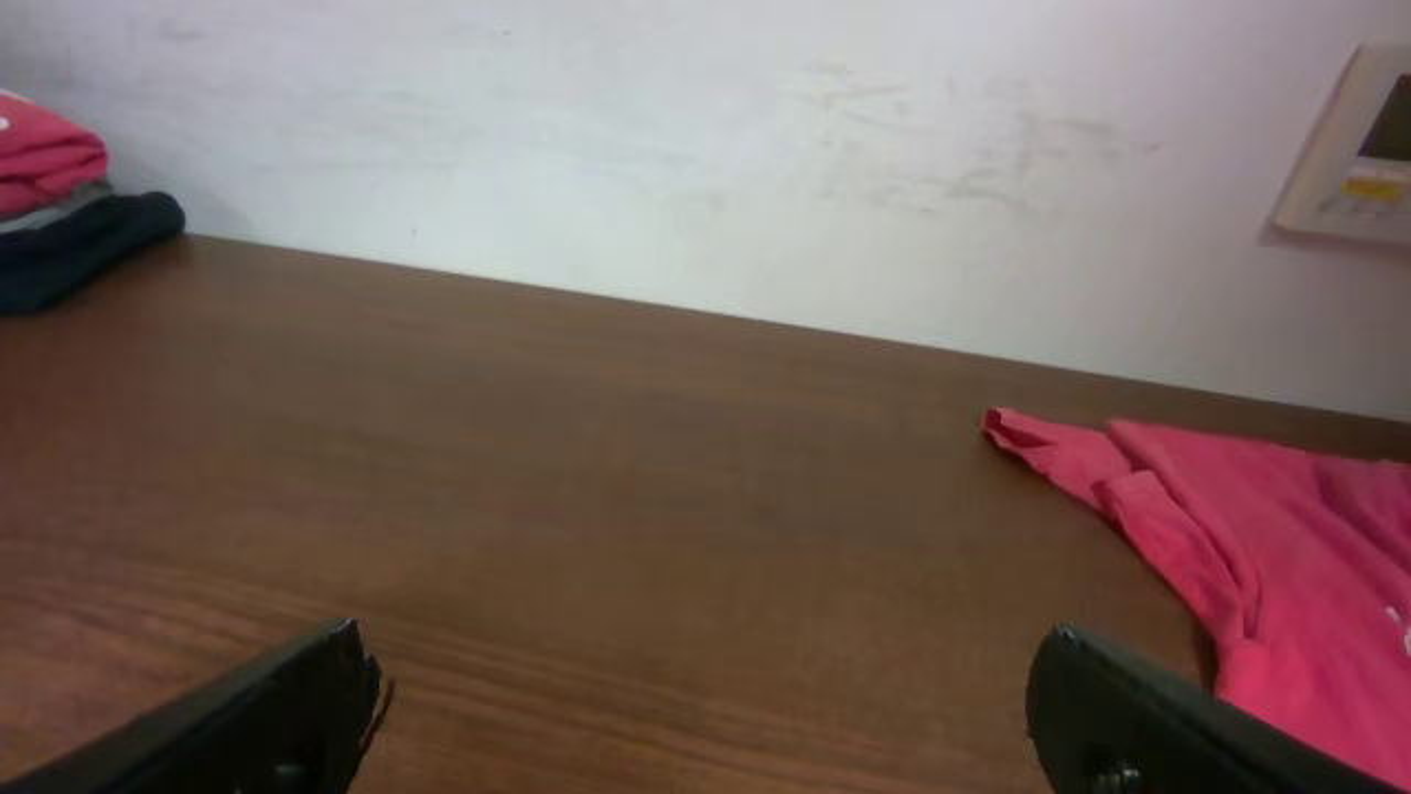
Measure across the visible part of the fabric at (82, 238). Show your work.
Real size ≈ 5.3 cm
Edge pixels: (74, 215), (97, 277)
Apparent size = √((97 − 74)² + (277 − 215)²) = 66 px
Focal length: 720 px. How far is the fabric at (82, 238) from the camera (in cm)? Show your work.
Depth = focal length × real size ÷ apparent size = 720 × 5.3 ÷ 66 = 57.8 cm
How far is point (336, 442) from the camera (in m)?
0.408
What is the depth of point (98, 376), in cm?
44.1
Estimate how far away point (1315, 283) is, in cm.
54.1
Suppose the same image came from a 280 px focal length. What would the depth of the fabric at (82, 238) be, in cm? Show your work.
Depth = focal length × real size ÷ apparent size = 280 × 5.3 ÷ 66 = 22.5 cm
